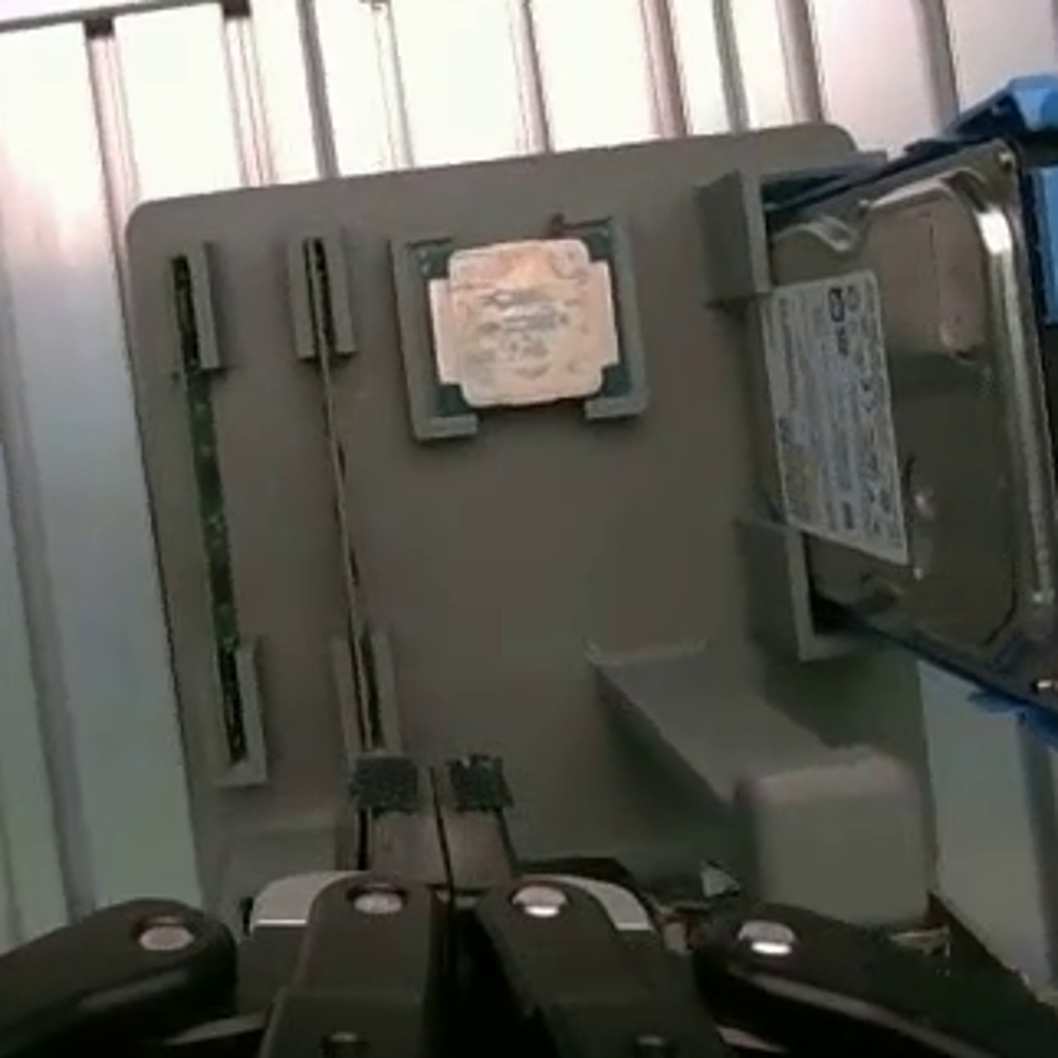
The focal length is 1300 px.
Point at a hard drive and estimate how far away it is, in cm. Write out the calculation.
Location: (961, 428)
Opposite edges: (931, 151), (994, 689)
Size in pixels = sqrt((994 - 931)**2 + (689 - 151)**2) = 542 px
True size ~ 10.3 cm
Depth = focal length * true size / size in pixels = 1300 * 10.3 / 542 = 24.7 cm
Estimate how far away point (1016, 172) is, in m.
0.218
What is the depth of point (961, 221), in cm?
22.9
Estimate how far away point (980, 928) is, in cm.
36.8
